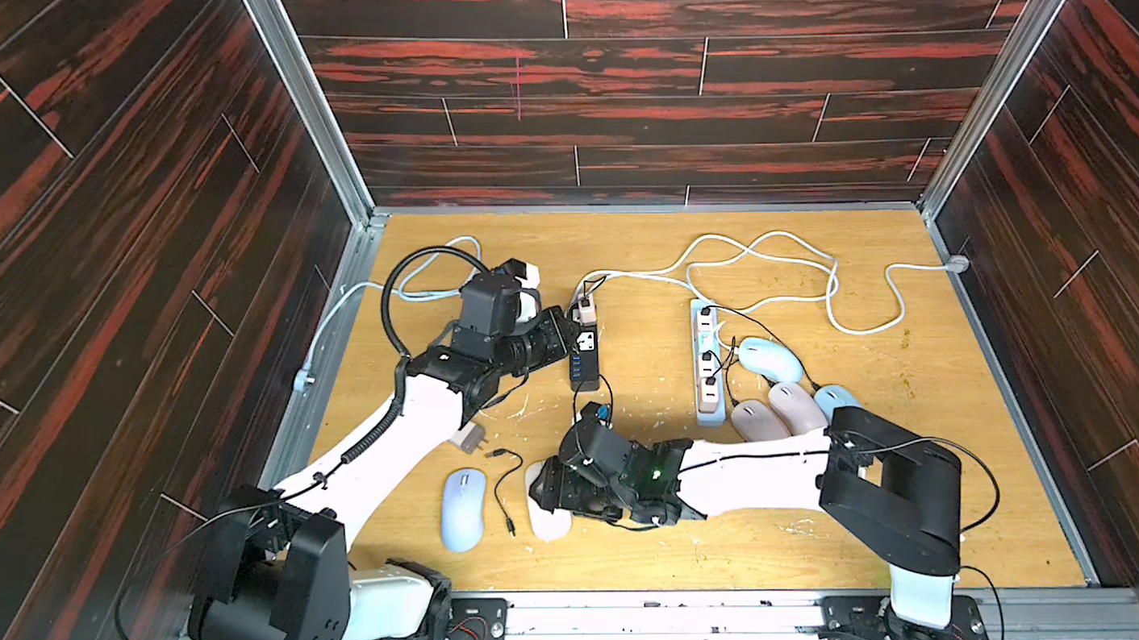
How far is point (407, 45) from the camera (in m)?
0.977
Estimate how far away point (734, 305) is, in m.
1.079
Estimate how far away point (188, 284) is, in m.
0.768
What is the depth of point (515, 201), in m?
1.240
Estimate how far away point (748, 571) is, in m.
0.804
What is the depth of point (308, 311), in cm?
106.3
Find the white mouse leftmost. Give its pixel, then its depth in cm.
(464, 489), 83.8 cm
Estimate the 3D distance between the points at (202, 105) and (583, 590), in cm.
82.5
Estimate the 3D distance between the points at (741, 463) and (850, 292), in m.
0.627
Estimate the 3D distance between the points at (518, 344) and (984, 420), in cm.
75.1
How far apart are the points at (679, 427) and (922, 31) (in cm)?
74.4
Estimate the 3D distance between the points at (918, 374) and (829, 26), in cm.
58.7
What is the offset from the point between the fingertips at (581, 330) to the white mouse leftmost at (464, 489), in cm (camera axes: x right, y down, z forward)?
-16.5, 22.5, -1.1
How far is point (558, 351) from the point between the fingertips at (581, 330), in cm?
10.8
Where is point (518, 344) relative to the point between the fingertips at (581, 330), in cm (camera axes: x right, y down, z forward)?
-6.7, 0.3, -13.6
